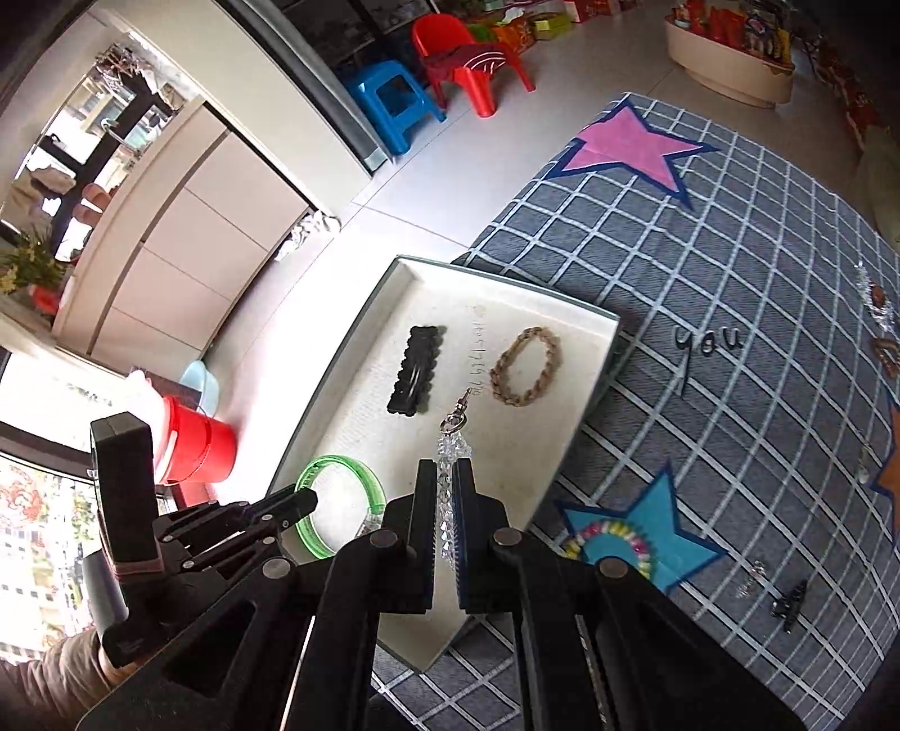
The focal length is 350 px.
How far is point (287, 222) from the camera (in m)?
1.40
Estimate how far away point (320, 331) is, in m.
1.13
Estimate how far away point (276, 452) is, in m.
1.06
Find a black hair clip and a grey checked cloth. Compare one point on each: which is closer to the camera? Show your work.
Black hair clip: at (417, 366), depth: about 28.4 cm
Grey checked cloth: at (714, 270), depth: about 22.3 cm
Depths: 22.3 < 28.4
Answer: grey checked cloth
